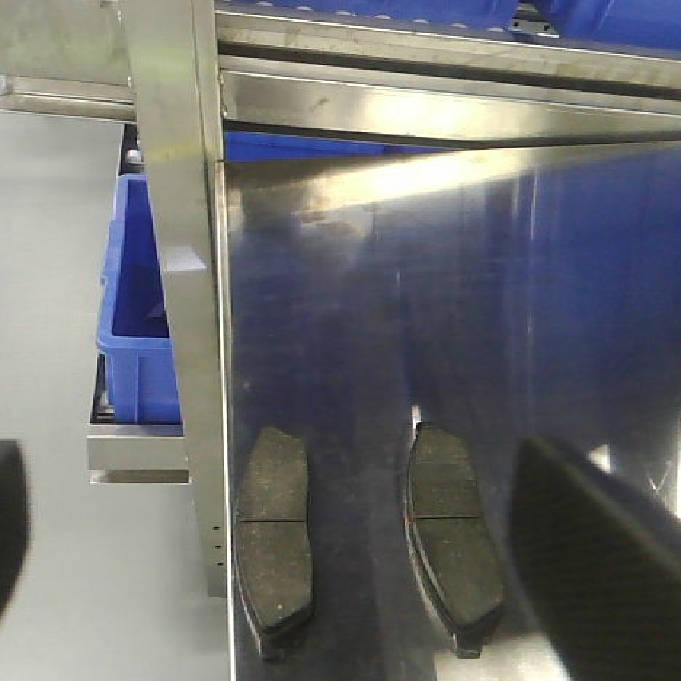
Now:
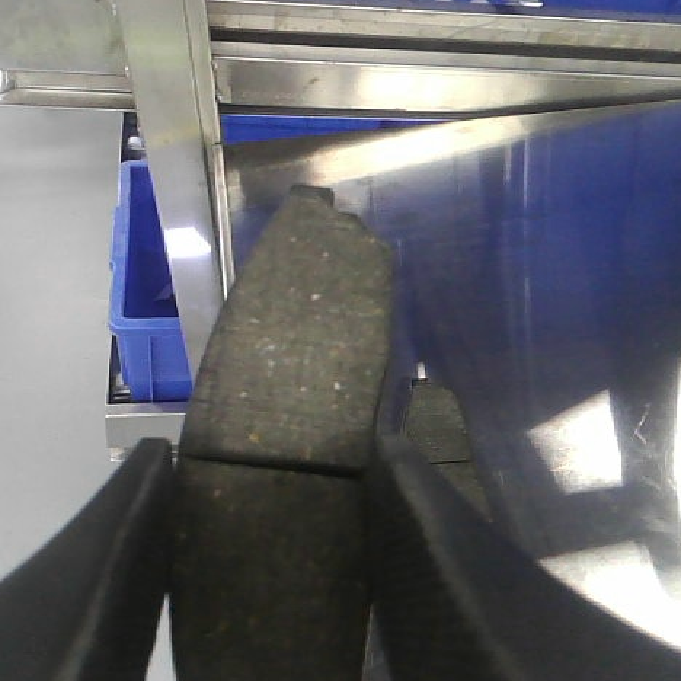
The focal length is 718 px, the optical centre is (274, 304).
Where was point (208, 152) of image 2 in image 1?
[210, 169]
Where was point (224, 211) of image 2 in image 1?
[223, 232]
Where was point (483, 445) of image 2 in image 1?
[494, 500]
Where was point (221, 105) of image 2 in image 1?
[226, 121]
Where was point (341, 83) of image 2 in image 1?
[351, 105]
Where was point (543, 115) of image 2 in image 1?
[556, 149]
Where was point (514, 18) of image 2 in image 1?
[532, 47]
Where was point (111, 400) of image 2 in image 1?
[94, 420]
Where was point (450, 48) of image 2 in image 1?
[464, 76]
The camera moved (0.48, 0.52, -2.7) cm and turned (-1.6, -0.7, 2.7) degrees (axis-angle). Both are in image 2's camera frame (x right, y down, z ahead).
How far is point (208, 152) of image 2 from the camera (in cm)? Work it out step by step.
Match in image 1: (210, 169)
Lens distortion: small
Corrected for the turn = (210, 169) rotated by (1.6, 0.7, -2.7) degrees = (212, 151)
Parallax in x = 212 − 208 = 4 px, too small to triangulate
Estimated depth ≈ 59.7 cm
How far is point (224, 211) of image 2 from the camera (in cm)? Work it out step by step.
Match in image 1: (223, 232)
Lens distortion: small
Corrected for the turn = (223, 232) rotated by (1.6, 0.7, -2.7) degrees = (228, 214)
Parallax in x = 228 − 224 = 4 px, too small to triangulate
Estimated depth ≈ 52.9 cm
